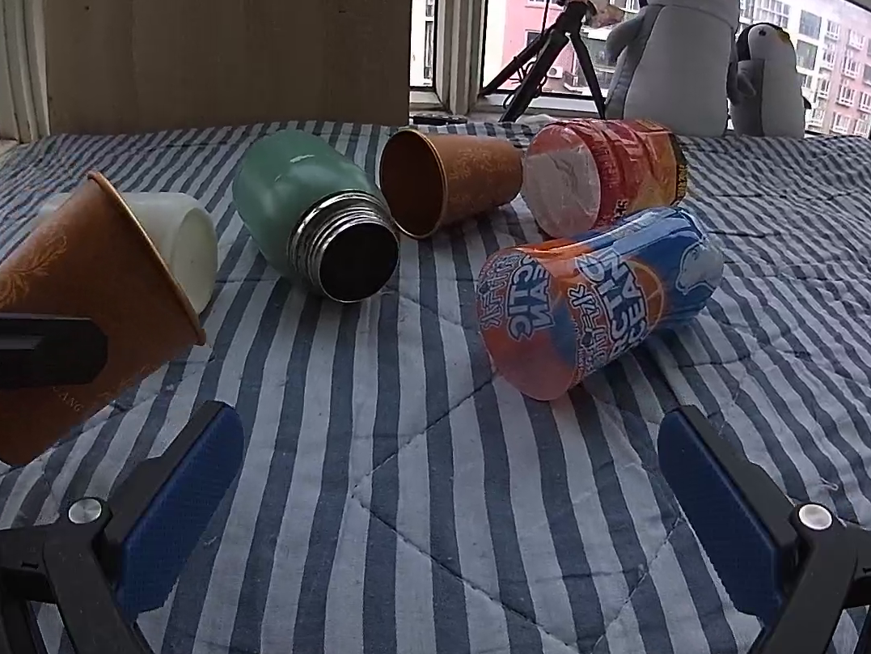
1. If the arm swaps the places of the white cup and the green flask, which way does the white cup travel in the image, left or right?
right
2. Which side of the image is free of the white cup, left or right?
right
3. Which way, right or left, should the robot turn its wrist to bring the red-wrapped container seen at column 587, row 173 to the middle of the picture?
right
